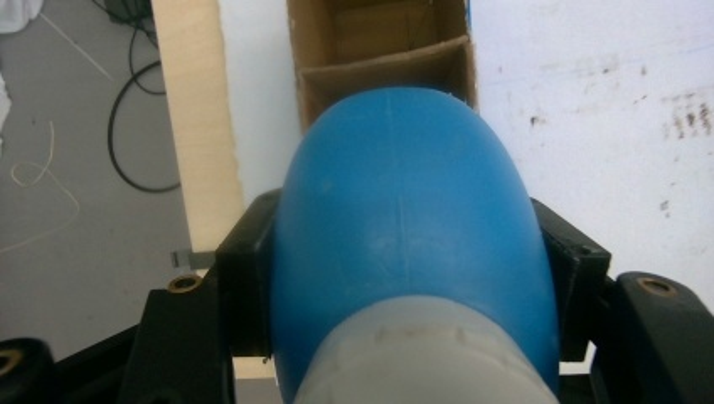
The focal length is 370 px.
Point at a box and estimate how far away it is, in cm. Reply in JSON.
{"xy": [371, 44], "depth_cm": 36.2}
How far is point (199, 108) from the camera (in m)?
0.41
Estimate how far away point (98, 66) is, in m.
1.15
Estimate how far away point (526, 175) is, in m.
0.35
